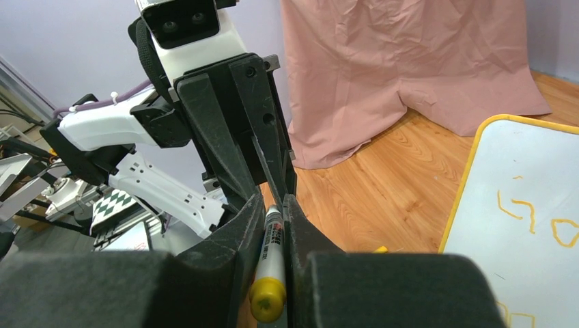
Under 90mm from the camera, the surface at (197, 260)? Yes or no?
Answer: yes
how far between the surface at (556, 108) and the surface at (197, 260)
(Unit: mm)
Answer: around 758mm
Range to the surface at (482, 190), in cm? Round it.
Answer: around 33cm
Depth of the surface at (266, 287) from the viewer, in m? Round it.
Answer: around 0.08m
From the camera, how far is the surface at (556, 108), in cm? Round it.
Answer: around 57cm
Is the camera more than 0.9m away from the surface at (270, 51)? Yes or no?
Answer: no
